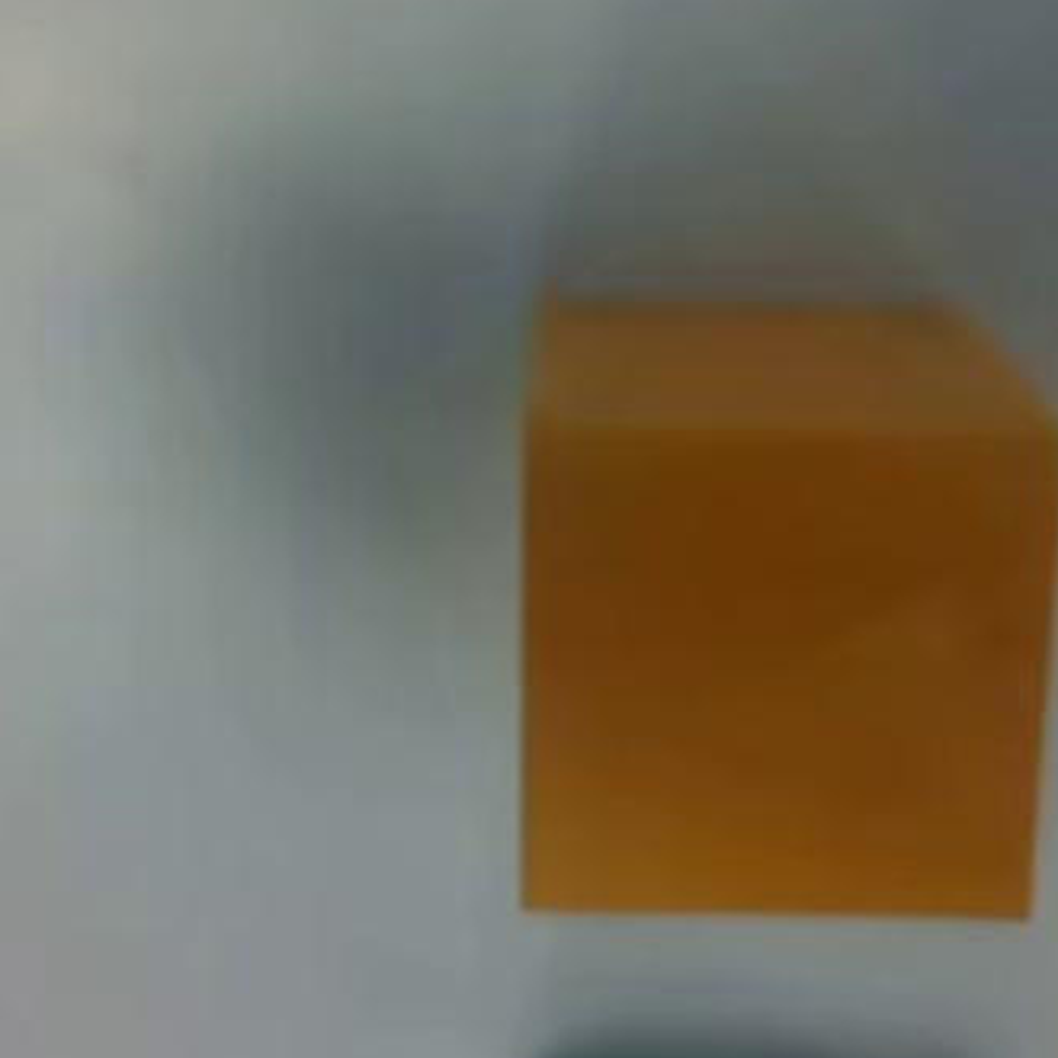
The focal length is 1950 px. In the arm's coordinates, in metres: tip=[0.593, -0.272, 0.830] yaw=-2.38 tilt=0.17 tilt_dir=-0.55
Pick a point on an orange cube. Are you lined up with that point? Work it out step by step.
Orange cube: pixel (790, 524)
Going straight down, the gripper lands at: (600, 713)
Gap right in the picture ≈ 0.014 m
Gap up in the picture ≈ 0.015 m
Picture right, in the arm's axes = (cos(yaw), sin(yaw)) = (cos(-2.38), sin(-2.38)) = (-0.724, -0.690)
Picture up, in the arm's axes = (-sin(yaw), cos(yaw)) = (0.690, -0.724)
Move = gap right × picture right + gap up × picture up = 0.014 × (-0.724, -0.690) + 0.015 × (0.690, -0.724) = (0.000, -0.021) m
Target = tip + move = (0.593, -0.272) + (0.000, -0.021) = (0.593, -0.293) m
Length of the move = √(0.000² + (-0.021)²) = 0.021 m
Lined up (within 0.02 m)? 0.021 ≥ 0.02, so no
